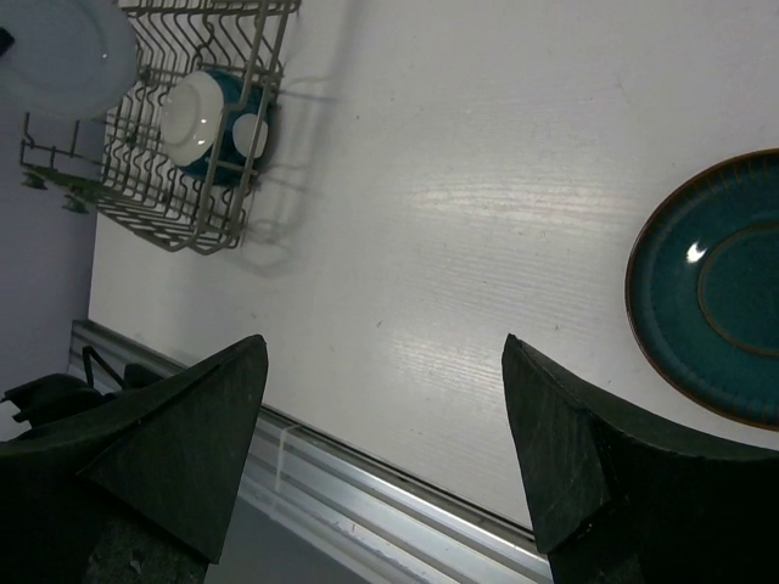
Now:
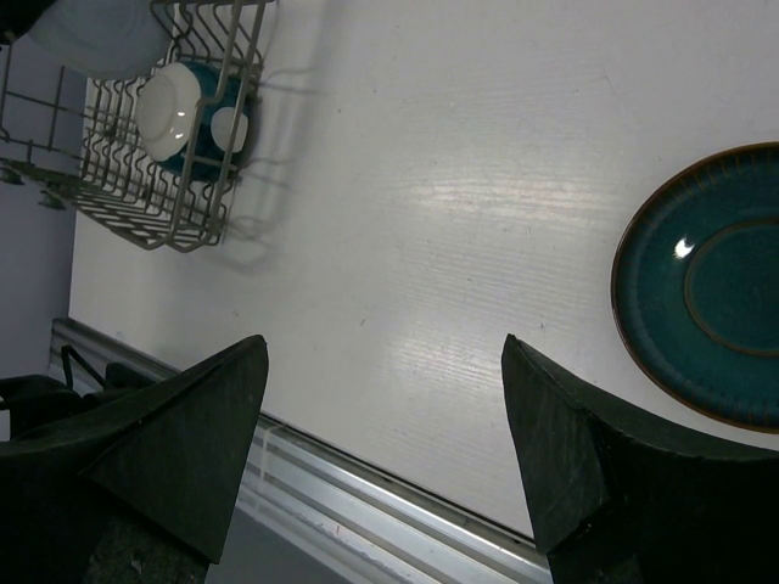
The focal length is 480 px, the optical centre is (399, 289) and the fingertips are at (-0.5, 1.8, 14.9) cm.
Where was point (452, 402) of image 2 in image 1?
[467, 402]
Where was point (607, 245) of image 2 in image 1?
[621, 248]
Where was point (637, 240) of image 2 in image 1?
[651, 243]
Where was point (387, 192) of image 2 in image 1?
[404, 197]
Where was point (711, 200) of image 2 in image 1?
[724, 204]
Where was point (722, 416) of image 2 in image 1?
[736, 415]
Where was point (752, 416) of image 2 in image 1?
[766, 415]
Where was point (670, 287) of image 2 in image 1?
[683, 289]
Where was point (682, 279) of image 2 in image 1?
[695, 281]
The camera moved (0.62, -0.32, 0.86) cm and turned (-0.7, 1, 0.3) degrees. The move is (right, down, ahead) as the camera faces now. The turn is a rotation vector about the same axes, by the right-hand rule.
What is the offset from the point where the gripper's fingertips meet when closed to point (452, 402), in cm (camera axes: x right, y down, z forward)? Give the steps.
Same point in image 1: (467, 402)
Lens distortion: small
Corrected for the turn = (467, 402) rotated by (0.7, -1, -0.3) degrees = (459, 395)
Parallax in x = 459 - 452 = 7 px, too small to triangulate
Depth by eye ~ 34.2 cm
Right of the camera = (x - centre x) * depth / focal length = (452 - 399) * 34.2 / 480 = 3.8 cm
Down from the camera = (y - centre y) * depth / focal length = (402 - 289) * 34.2 / 480 = 8.1 cm
From the fingertips = (right, down, depth) - fingertips = (3.8, 8.1, 34.2) - (-0.5, 1.8, 14.9) = (4.3, 6.3, 19.3) cm
Would closing now pinch that exact spot? no
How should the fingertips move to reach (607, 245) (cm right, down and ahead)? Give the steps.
Same point in image 1: (621, 248)
Lens distortion: small
Corrected for the turn = (621, 248) rotated by (0.7, -1, -0.3) degrees = (611, 241)
Parallax in x = 611 - 607 = 4 px, too small to triangulate
Depth by eye ~ 28.2 cm
Right of the camera = (x - centre x) * depth / focal length = (607 - 399) * 28.2 / 480 = 12.2 cm
Down from the camera = (y - centre y) * depth / focal length = (245 - 289) * 28.2 / 480 = -2.6 cm
From the fingertips = (right, down, depth) - fingertips = (12.2, -2.6, 28.2) - (-0.5, 1.8, 14.9) = (12.7, -4.4, 13.3) cm
Would closing now pinch that exact spot? no
